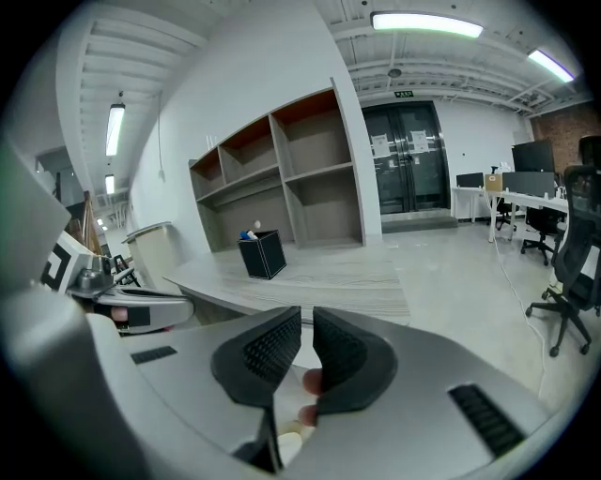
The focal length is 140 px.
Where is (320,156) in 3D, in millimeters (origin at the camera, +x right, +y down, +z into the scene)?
(69, -338, 526)

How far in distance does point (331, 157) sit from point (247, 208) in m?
0.510

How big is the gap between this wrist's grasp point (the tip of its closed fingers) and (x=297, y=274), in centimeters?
26.8

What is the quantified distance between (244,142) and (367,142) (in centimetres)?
55.4

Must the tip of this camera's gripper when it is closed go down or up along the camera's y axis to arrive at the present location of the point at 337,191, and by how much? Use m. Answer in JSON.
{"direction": "up", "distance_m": 0.247}

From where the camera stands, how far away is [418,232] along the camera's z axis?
2.239 meters

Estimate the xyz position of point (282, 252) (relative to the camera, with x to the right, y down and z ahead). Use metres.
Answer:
(-0.065, 0.041, 0.422)

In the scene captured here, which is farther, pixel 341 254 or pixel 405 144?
pixel 405 144

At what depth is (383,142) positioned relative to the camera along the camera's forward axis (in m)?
2.409

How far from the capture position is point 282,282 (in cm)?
34.4

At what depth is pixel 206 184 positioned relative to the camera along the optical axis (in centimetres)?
75.7

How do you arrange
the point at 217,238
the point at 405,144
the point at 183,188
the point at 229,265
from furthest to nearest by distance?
the point at 405,144 > the point at 183,188 > the point at 217,238 > the point at 229,265

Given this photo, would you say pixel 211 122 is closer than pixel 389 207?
Yes

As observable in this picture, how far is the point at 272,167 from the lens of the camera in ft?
1.595

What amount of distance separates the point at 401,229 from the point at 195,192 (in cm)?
312.0

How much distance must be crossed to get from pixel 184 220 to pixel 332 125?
142.0cm

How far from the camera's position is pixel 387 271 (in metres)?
0.291

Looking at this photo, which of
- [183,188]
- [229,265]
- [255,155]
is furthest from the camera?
[183,188]

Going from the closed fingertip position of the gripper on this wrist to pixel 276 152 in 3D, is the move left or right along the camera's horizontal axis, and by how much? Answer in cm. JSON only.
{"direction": "left", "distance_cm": 9.1}

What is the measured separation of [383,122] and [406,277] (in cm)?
311.1

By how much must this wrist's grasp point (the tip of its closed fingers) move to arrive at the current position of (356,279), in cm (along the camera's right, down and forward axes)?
(12.2, 3.6, 18.6)

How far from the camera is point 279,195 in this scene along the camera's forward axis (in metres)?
0.654

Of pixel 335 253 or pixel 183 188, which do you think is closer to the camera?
pixel 335 253

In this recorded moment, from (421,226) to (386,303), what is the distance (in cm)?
304.0

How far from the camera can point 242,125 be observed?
60.5 cm

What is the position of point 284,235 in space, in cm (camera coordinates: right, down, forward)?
(-10.0, -1.7, 71.6)

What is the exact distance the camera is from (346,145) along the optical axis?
1.554ft
